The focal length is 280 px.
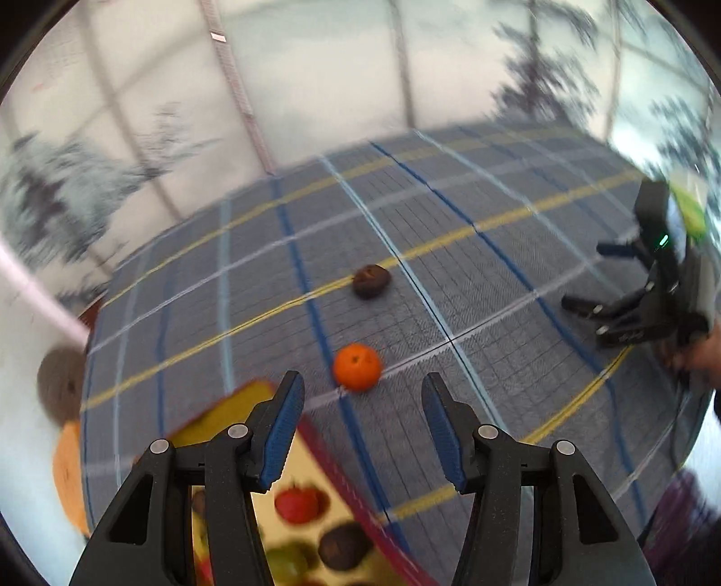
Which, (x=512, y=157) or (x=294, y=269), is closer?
(x=294, y=269)

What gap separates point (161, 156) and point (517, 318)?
1101 millimetres

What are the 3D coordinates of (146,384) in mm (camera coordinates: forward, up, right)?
(255, -98, -266)

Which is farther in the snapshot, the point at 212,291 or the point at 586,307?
the point at 212,291

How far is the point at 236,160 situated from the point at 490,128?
744 millimetres

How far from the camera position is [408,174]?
396 millimetres

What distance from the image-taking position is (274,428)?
0.076 metres

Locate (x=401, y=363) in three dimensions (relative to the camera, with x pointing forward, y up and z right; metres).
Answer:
(0.227, -0.048, 0.033)

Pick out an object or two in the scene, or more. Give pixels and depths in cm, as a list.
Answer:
- tangerine [357,372]: 20.2 cm
- toffee tin [316,451]: 15.8 cm

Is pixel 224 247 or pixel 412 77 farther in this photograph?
pixel 412 77

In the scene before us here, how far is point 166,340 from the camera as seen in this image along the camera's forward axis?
0.948 ft

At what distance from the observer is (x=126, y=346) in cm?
29.8

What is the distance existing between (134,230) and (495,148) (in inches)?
50.66

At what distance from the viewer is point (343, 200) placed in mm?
379

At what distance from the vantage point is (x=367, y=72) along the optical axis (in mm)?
614

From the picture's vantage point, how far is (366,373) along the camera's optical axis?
20.4cm

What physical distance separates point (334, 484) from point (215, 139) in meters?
0.931

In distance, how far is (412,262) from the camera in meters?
0.288
